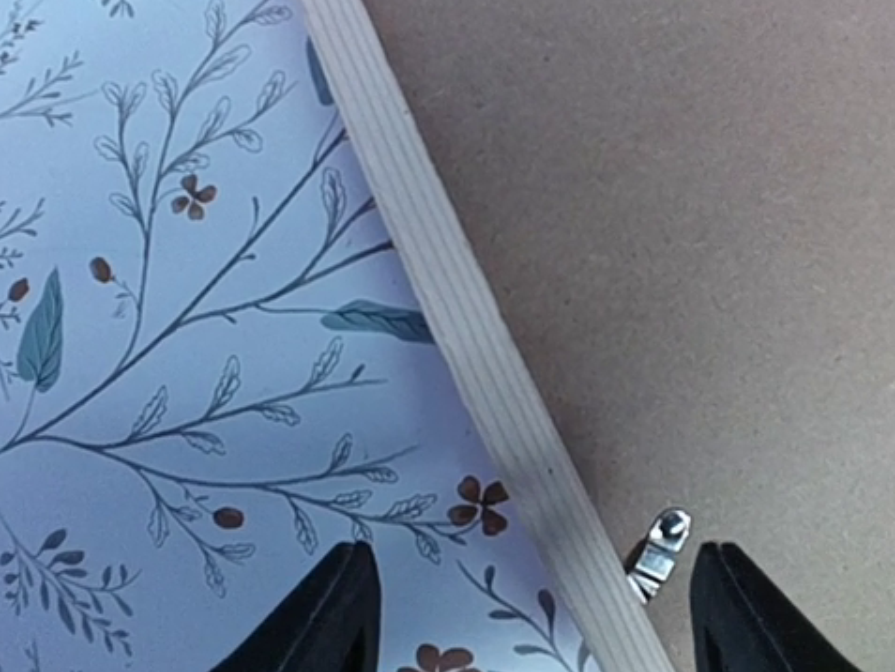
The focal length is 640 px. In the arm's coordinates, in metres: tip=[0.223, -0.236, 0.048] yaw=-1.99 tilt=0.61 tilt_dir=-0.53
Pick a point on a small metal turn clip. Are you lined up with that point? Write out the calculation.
Small metal turn clip: at (650, 562)
Going straight down, the gripper lands at: (524, 521)
Offset right in the image: about 0.030 m
Offset up in the image: about -0.013 m
Image right, in the arm's axes = (cos(yaw), sin(yaw)) = (cos(-1.99), sin(-1.99)) = (-0.407, -0.913)
Image up, in the arm's axes = (-sin(yaw), cos(yaw)) = (0.913, -0.407)
Move = offset right * image right + offset up * image up = 0.030 * (-0.407, -0.913) + (-0.013) * (0.913, -0.407) = (-0.024, -0.022) m
Goal = tip + move = (0.223, -0.236) + (-0.024, -0.022) = (0.199, -0.258) m
Length of the move = sqrt((-0.024)^2 + (-0.022)^2) = 0.033 m
Lined up (within 0.02 m)? 0.033 >= 0.02, so no
